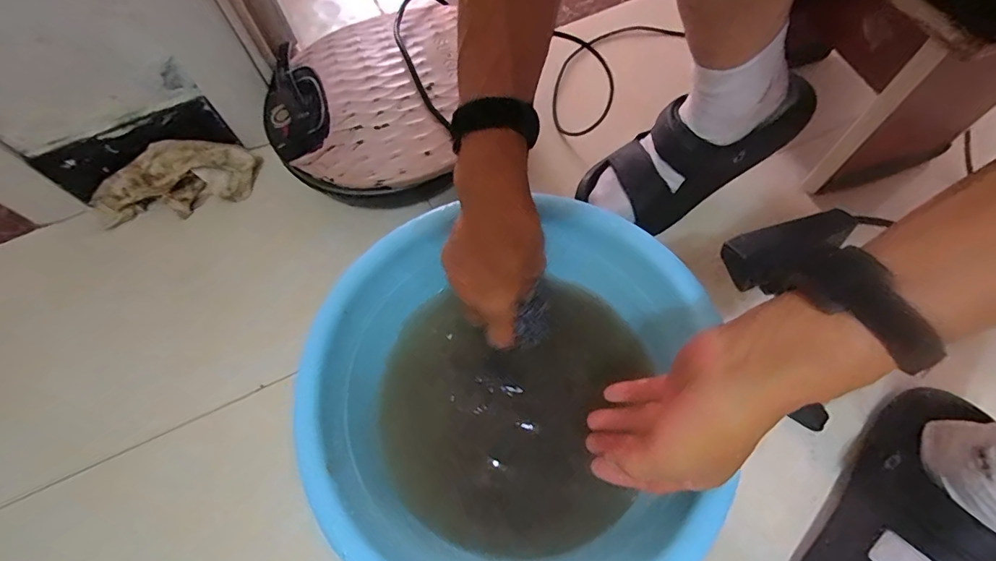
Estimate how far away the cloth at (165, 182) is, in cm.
56.8
